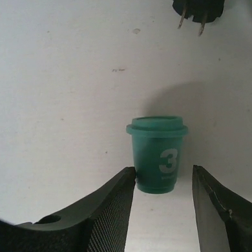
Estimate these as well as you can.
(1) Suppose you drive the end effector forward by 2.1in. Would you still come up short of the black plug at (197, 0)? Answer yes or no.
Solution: yes
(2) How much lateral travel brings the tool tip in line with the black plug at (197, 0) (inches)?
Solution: 1.0in to the right
